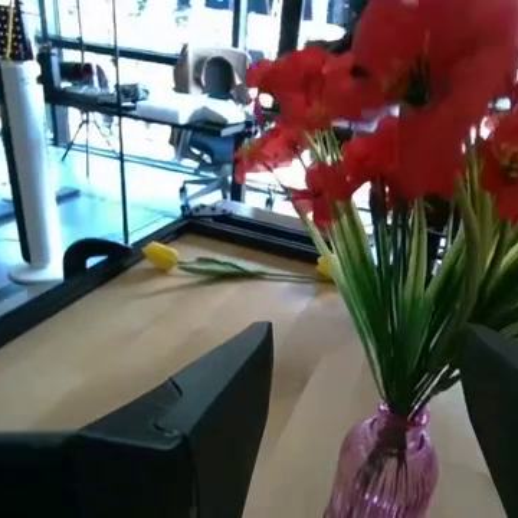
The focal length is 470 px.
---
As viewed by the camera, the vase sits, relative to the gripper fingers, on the right.
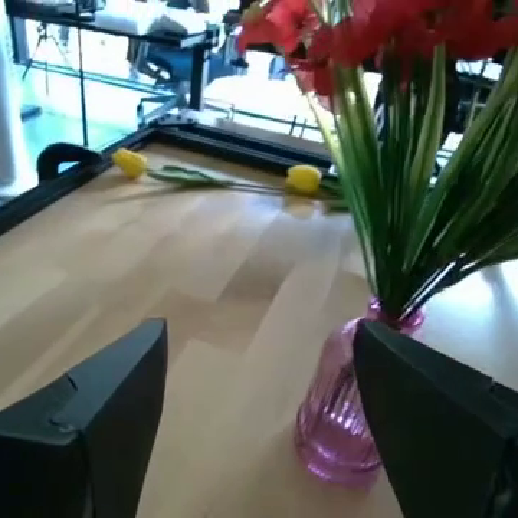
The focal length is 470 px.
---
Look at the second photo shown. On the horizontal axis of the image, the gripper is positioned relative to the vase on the left.
